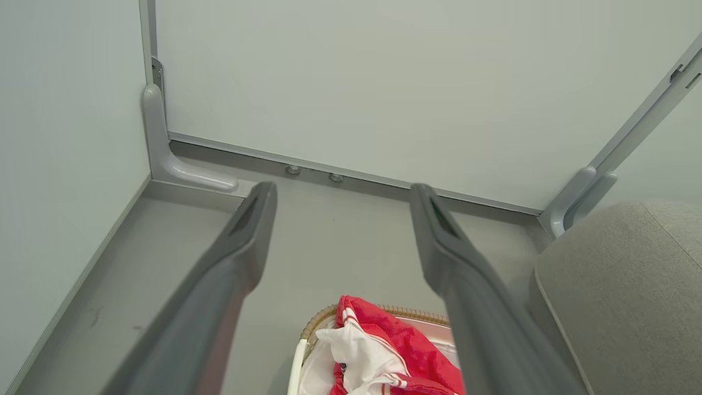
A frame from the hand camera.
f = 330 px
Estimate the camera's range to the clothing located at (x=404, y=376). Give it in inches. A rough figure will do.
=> 16 inches
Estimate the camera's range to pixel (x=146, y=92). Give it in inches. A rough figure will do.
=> 19 inches
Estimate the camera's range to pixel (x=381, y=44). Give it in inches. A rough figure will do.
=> 23 inches
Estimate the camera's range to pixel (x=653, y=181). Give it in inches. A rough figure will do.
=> 33 inches
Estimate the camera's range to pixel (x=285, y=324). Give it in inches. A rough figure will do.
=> 22 inches
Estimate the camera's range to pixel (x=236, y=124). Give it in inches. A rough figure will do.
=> 27 inches
